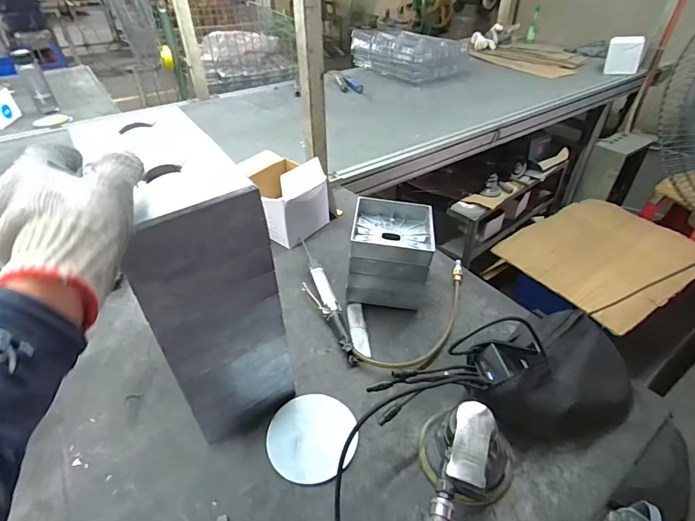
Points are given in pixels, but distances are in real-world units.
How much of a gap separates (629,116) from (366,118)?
159.1cm

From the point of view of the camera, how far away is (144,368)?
60.4cm

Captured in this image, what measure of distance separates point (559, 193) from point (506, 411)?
1897mm

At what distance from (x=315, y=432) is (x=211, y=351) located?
18.8 cm

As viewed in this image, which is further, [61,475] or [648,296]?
[648,296]

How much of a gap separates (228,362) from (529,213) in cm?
173.5

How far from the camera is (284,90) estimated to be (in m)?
1.66

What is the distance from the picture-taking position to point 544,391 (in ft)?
1.62

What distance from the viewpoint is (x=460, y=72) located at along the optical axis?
6.027 feet

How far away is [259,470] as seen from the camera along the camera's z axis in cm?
49.2

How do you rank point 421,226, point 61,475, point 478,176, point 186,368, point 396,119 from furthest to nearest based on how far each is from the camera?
point 478,176
point 396,119
point 421,226
point 61,475
point 186,368

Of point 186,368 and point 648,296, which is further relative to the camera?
point 648,296

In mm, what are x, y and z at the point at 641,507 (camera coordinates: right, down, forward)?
(691, 580, 917)

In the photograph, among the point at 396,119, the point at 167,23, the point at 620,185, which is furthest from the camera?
the point at 620,185

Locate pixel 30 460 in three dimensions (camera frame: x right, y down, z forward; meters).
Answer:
(-0.414, 0.261, 0.526)

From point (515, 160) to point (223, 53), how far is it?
1867 millimetres

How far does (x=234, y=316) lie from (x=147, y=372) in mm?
268

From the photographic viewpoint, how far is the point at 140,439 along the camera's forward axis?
53.2 cm

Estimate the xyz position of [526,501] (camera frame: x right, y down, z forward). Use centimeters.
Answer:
(21.1, 28.3, 46.2)

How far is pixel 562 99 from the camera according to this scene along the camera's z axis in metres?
1.50

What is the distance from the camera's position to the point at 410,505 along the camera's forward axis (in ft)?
1.50

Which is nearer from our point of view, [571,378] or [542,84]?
[571,378]

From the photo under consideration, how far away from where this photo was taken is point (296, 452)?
50.8 centimetres
